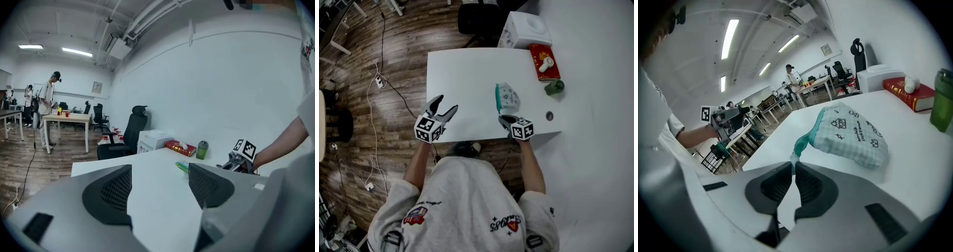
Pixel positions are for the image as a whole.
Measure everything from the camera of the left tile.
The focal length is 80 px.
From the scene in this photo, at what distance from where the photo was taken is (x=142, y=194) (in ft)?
0.860

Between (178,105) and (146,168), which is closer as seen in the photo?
(146,168)

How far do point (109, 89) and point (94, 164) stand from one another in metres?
4.745

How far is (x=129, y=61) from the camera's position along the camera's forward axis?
2.271 meters

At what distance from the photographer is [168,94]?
1045 mm

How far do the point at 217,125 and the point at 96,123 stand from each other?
472.9 centimetres

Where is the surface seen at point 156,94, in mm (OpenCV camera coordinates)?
(-24, -497, 1225)

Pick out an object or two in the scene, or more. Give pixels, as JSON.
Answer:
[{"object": "pouch", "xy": [181, 167]}]

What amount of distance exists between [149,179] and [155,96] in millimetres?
1137

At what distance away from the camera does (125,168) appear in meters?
0.079

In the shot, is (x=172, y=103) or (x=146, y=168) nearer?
(x=146, y=168)

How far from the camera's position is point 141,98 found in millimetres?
1536

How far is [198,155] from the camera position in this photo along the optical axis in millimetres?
633

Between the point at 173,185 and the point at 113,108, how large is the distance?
133.75 inches

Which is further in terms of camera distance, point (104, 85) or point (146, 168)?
point (104, 85)

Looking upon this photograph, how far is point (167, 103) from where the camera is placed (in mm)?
1056

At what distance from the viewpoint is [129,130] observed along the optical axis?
1275 mm

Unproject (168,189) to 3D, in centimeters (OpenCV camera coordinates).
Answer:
(4.5, 27.6, 30.2)
